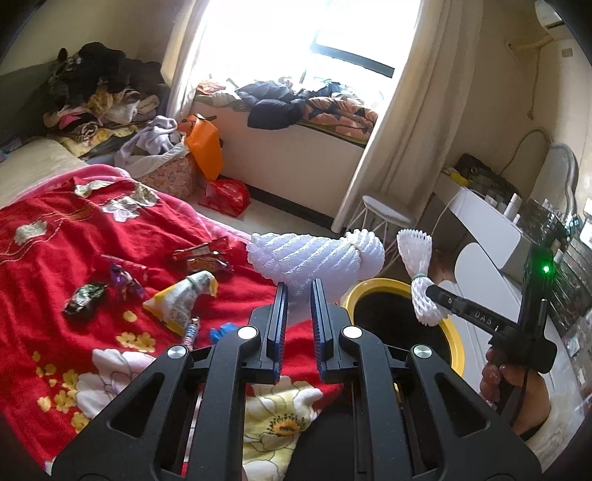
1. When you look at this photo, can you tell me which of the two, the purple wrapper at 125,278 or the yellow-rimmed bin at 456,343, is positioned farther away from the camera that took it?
The yellow-rimmed bin
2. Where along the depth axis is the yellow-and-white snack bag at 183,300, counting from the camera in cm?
Approximately 25.6 centimetres
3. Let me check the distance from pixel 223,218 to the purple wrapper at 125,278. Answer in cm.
Approximately 123.2 centimetres
